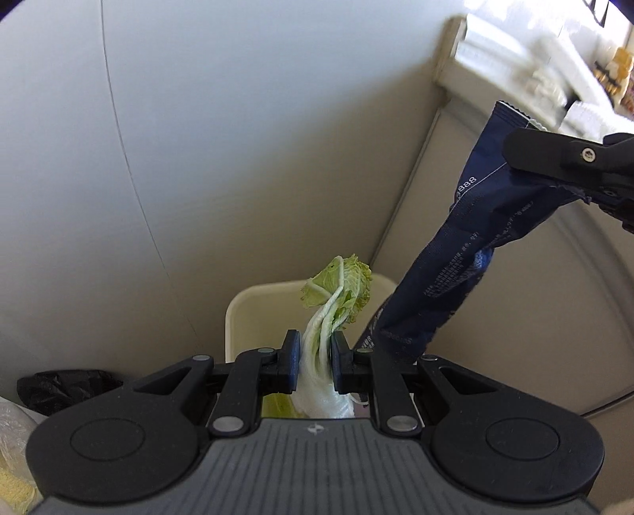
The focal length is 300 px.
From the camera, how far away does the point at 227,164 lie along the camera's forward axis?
27.2 cm

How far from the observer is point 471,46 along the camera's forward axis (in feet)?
0.737

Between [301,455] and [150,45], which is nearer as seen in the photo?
[301,455]

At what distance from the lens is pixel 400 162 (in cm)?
37.3

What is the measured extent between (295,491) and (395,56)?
33.4cm

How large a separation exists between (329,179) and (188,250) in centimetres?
19.8

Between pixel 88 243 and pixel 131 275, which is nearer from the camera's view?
pixel 88 243

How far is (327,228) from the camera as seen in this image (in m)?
0.424

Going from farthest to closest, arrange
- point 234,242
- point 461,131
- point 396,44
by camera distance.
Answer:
1. point 234,242
2. point 461,131
3. point 396,44

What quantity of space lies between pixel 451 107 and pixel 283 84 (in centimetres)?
20.2

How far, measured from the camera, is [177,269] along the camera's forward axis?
1.175 feet

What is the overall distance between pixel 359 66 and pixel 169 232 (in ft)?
0.899

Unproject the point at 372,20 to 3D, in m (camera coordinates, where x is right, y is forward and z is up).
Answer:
(0.049, 0.194, 0.228)

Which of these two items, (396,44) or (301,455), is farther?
(396,44)

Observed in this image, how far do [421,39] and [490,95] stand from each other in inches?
3.71

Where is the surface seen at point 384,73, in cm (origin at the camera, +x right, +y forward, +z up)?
(6.9, 25.1, 20.1)

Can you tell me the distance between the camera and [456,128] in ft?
0.957

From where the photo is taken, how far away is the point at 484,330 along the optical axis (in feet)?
1.065

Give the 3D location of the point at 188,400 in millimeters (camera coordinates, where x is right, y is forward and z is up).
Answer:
(-36, 67, -37)

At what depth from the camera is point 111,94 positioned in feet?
0.515

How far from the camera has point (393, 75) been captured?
0.842 ft

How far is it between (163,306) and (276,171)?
0.906 feet

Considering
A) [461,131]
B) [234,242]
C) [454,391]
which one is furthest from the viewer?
[234,242]
